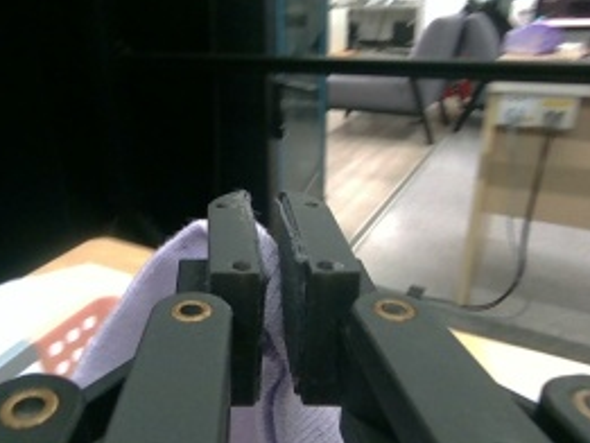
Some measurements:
1. Need depth of the spot at (215, 349) from the camera. In centimetres, please.
In camera coordinates, the spot at (215, 349) has a depth of 6 centimetres.
2. What's the z-distance of the spot at (545, 57) from the camera? In centimetres, please.
Looking through the camera, the spot at (545, 57) is about 147 centimetres away.
3. What's the distance from my viewpoint to the spot at (335, 392)? In centimetres, please.
The spot at (335, 392) has a depth from the camera of 8 centimetres.
4. How much distance separates the camera from the spot at (498, 125)? In centimetres, please.
The depth of the spot at (498, 125) is 138 centimetres.
5. i need the depth for the spot at (32, 10)
In centimetres, please.
In this image, the depth of the spot at (32, 10) is roughly 120 centimetres.
